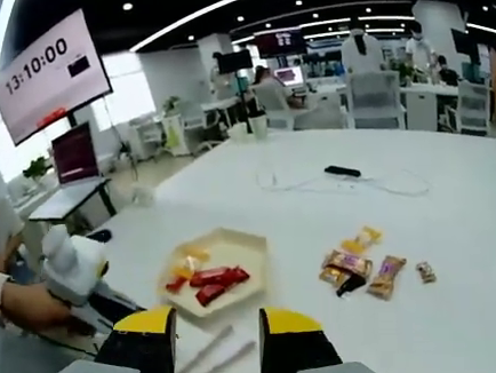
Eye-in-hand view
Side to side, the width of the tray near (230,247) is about 21.2 centimetres.
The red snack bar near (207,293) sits 37.3 centimetres from the camera.
